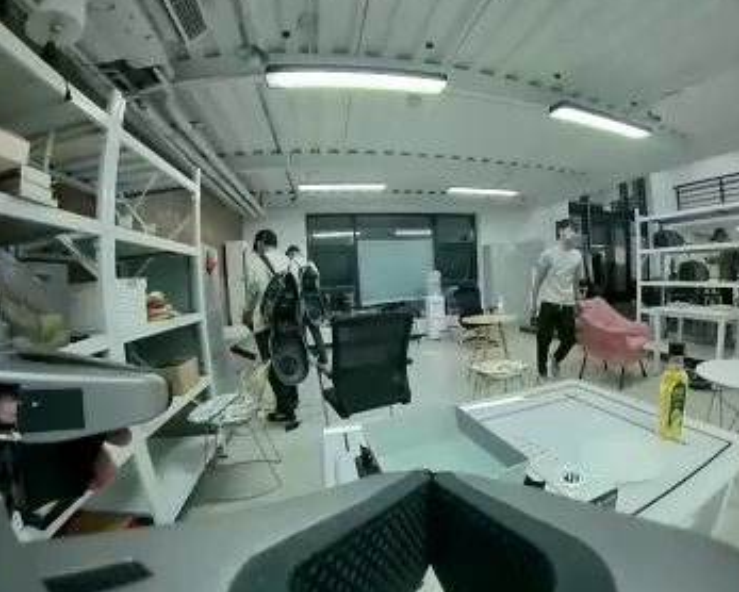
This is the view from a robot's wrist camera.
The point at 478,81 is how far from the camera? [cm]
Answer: 230.1 cm.
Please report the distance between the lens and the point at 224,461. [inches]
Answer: 81.9 in.
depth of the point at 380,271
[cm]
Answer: 514.6 cm.
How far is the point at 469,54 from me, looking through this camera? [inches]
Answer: 82.5 in.
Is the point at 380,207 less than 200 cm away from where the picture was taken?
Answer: No.
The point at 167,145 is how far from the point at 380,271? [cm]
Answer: 336.2 cm.
